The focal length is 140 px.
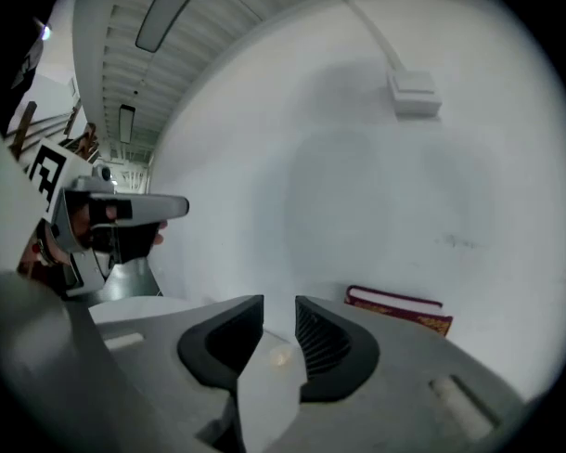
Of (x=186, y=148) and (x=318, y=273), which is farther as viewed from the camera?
(x=186, y=148)

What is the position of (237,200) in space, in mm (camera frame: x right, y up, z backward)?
(-134, 79, -401)

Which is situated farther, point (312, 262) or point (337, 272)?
point (312, 262)

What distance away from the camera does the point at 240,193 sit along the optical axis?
393mm

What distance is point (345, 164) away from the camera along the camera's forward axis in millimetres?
234

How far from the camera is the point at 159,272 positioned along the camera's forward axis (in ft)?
4.029

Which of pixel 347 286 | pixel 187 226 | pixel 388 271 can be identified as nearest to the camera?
pixel 388 271

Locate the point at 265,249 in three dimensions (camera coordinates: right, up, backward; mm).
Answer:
(-43, -57, -346)

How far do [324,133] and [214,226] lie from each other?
0.448 m

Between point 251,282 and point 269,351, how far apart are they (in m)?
0.188

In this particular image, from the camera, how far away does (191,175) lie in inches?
23.92

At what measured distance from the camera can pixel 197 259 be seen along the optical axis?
1.892 ft

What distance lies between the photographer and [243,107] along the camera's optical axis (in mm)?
387

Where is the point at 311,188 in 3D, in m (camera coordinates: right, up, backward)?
(0.057, 0.076, -0.274)

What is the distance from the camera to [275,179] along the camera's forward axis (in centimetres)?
32.3

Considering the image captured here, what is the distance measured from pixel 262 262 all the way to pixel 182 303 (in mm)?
358

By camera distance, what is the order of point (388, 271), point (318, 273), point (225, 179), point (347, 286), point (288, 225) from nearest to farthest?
point (388, 271) → point (347, 286) → point (318, 273) → point (288, 225) → point (225, 179)

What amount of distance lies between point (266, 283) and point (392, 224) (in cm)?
30.8

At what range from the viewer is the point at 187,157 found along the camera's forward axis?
0.653m

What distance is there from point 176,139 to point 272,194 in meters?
1.140

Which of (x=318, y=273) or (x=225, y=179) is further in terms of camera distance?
(x=225, y=179)

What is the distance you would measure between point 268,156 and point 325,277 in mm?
310

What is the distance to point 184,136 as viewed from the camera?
73.0 centimetres
